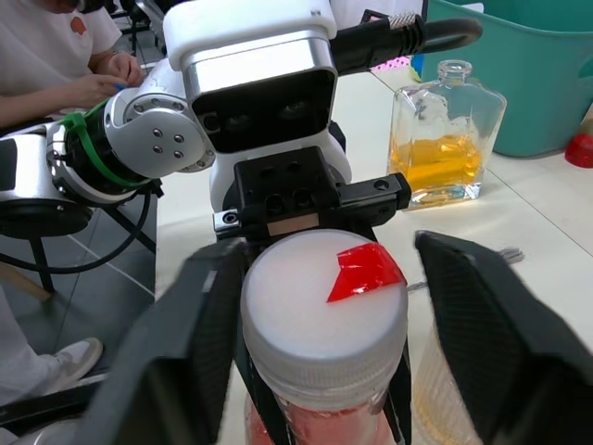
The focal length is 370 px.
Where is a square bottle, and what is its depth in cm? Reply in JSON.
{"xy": [446, 134], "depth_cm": 35.6}
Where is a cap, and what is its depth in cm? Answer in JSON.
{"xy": [323, 302], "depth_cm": 8.7}
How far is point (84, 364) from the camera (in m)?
0.998
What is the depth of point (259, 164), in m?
0.135
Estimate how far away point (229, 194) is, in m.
0.148
